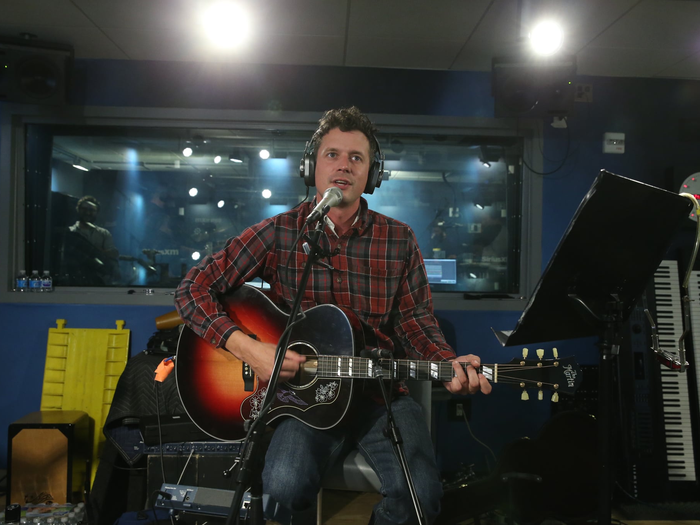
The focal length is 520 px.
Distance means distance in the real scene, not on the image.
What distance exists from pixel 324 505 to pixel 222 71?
281 cm

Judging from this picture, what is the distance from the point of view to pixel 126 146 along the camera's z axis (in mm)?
3672

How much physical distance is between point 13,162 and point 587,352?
398 centimetres

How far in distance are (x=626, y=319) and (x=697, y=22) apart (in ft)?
7.23

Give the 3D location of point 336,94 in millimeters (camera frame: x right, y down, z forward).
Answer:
(-90, -1124, 3512)

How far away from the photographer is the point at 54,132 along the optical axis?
12.0 feet

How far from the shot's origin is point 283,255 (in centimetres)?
217

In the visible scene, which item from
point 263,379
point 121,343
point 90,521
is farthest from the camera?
point 121,343

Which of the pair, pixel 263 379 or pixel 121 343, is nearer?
pixel 263 379

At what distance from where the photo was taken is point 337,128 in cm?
214

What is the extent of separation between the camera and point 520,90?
3181 millimetres

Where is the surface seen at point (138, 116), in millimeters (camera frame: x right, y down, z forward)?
(-1388, -957, 3482)

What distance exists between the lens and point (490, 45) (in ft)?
10.2

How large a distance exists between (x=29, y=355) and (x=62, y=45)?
6.36 ft

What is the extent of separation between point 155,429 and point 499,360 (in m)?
2.11

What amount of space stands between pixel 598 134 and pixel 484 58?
3.21ft

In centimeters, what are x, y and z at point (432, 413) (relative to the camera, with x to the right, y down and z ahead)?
(52, 96, 330)

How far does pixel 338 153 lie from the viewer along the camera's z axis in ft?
6.88

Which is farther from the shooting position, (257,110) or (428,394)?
(257,110)

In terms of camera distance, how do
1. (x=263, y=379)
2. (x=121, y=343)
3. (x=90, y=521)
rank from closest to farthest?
1. (x=263, y=379)
2. (x=90, y=521)
3. (x=121, y=343)

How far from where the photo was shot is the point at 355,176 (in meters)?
2.08

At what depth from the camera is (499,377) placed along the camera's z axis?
1717mm

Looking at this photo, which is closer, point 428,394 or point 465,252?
point 428,394
